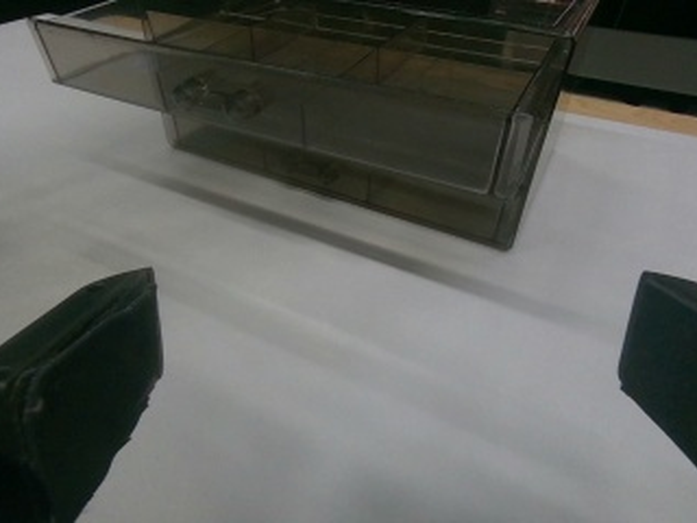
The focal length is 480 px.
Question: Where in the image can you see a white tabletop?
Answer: (338, 360)

